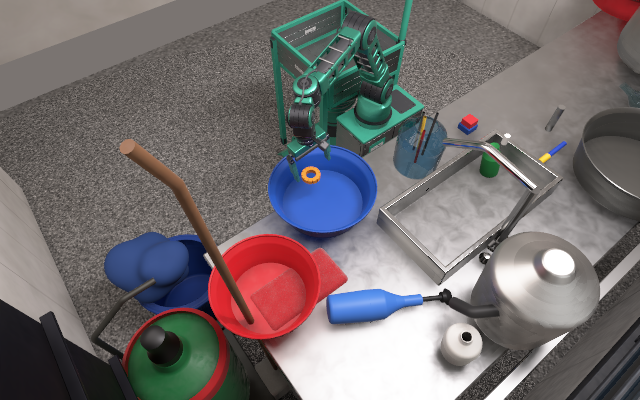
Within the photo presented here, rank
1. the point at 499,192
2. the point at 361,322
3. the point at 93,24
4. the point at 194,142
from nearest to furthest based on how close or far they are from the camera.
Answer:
1. the point at 361,322
2. the point at 499,192
3. the point at 194,142
4. the point at 93,24

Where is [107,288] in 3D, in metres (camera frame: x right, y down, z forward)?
(-1.189, 0.495, 2.358)

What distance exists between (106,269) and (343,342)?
110.2cm

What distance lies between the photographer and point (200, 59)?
3.514 metres

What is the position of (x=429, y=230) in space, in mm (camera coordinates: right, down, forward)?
(405, 113, 1557)

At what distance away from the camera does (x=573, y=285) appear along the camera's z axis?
1057 mm

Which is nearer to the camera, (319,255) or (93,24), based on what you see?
(319,255)

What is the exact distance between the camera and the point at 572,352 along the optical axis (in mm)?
2038

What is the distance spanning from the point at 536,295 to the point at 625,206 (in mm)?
772

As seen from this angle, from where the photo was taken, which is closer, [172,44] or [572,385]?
[572,385]

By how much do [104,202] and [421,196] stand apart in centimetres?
206.1

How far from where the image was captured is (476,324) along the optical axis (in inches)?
53.41

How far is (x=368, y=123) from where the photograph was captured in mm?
1946

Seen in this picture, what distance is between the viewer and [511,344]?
1.252m

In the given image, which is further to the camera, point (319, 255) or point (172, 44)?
point (172, 44)

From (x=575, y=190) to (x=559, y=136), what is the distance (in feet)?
0.953

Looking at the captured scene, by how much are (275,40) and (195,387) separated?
5.096 feet

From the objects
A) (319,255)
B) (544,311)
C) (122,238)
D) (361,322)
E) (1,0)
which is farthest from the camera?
(1,0)

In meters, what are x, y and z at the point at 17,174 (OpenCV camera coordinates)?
(-2.028, -0.171, 2.824)

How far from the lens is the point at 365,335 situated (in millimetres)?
1338

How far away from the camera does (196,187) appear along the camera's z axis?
275.7cm

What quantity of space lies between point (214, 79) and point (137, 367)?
99.44 inches

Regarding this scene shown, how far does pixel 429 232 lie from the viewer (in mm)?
1552
